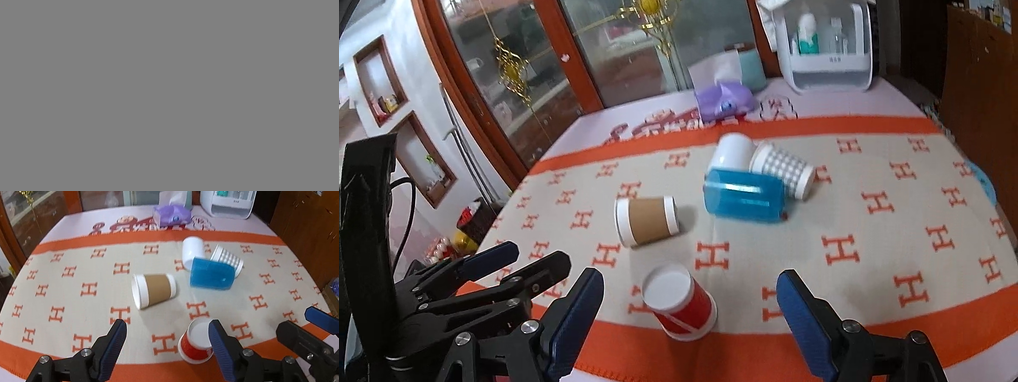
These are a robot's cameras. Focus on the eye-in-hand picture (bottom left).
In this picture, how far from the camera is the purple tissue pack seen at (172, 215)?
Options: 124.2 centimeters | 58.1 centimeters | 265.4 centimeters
58.1 centimeters
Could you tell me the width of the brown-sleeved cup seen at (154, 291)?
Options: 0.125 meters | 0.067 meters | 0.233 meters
0.067 meters
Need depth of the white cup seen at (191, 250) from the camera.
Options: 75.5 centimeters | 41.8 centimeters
41.8 centimeters
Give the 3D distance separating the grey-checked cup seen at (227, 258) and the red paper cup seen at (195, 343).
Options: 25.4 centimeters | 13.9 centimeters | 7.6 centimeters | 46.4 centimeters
25.4 centimeters
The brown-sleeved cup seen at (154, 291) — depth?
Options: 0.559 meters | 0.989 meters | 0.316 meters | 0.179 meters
0.316 meters
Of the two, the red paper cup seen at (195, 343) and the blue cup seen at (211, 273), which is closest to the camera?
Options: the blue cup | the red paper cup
the red paper cup
